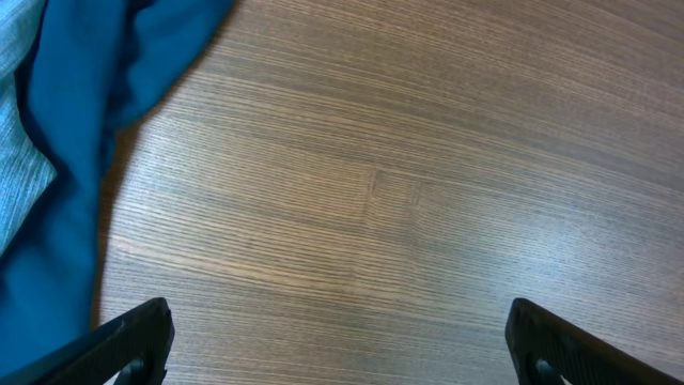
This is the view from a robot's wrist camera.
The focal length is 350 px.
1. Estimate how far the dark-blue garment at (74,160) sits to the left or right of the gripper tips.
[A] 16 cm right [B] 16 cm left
B
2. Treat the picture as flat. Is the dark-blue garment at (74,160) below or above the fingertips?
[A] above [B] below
A
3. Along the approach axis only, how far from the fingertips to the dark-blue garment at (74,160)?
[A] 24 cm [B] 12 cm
B
